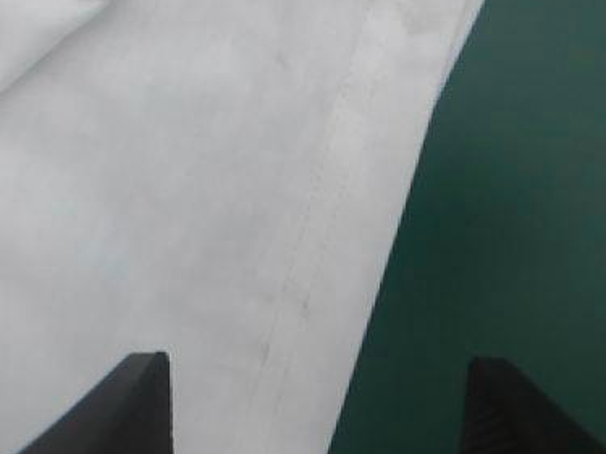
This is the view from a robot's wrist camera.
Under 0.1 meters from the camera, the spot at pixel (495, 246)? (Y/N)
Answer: N
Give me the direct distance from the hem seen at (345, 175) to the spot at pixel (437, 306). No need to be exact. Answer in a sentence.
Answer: The vector from the hem seen at (345, 175) to the spot at pixel (437, 306) has a length of 0.04 meters.
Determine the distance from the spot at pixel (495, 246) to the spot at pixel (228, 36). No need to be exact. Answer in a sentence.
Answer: The distance from the spot at pixel (495, 246) to the spot at pixel (228, 36) is 0.08 meters.
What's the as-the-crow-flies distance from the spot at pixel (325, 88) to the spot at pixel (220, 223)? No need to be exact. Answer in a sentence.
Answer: The 3D distance between the spot at pixel (325, 88) and the spot at pixel (220, 223) comes to 0.04 meters.
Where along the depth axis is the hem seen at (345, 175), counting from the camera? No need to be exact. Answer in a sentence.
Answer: As far as I can tell, the hem seen at (345, 175) is 0.19 meters from the camera.
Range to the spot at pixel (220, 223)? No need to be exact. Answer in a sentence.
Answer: Measured from the camera, the spot at pixel (220, 223) is 0.19 meters away.
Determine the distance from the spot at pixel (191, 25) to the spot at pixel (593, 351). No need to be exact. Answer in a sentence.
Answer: From the spot at pixel (191, 25) to the spot at pixel (593, 351) it is 0.12 meters.
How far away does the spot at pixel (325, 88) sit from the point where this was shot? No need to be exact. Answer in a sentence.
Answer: The range from the camera to the spot at pixel (325, 88) is 0.18 meters.
